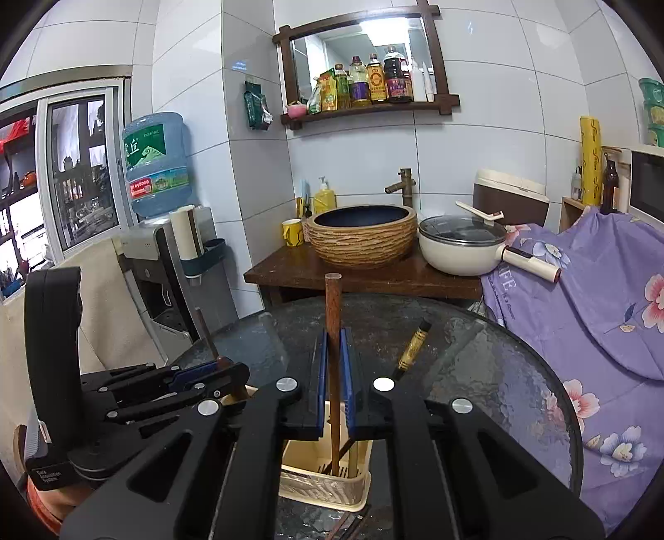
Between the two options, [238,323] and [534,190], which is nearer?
[238,323]

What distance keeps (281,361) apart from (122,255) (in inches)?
35.09

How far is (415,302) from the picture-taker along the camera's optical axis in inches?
23.87

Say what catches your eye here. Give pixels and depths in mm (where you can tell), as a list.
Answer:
- holder [327,477]: 134 mm
- long brown wooden utensil [333,303]

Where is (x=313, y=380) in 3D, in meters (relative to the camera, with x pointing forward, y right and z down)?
(0.079, -0.006, 0.037)

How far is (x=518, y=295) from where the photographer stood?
21.85 inches

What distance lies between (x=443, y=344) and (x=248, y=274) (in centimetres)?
69.6

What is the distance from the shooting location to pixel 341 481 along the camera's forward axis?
0.436ft

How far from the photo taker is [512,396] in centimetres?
29.8

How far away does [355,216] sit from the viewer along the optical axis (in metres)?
1.02

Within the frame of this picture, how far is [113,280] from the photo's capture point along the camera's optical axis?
77.8 cm

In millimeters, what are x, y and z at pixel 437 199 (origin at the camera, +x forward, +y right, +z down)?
(994, 445, -290)

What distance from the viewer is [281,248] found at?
1115 mm

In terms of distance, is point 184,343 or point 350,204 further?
point 350,204

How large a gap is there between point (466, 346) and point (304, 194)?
0.96 meters

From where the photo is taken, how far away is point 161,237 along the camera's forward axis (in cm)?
70.6

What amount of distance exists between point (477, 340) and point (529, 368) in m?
0.13
